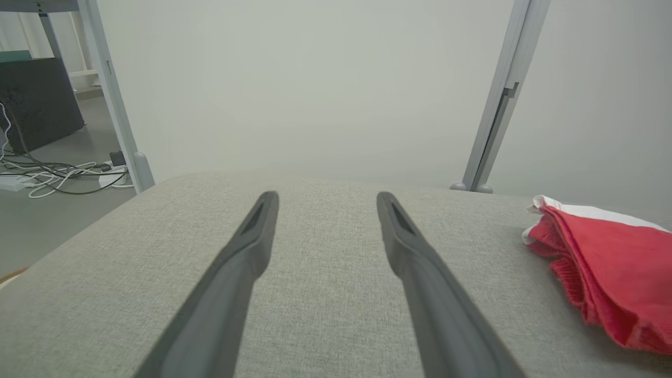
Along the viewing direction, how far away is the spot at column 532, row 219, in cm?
Roughly 33.1 centimetres
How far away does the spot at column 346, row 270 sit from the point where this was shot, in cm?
Roughly 24.3 centimetres
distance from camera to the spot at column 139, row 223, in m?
Roughly 0.311 metres
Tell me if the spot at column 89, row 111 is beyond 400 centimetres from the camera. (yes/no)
No
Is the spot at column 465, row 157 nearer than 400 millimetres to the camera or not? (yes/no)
No
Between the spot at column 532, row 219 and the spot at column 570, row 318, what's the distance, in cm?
Roughly 16.0 centimetres
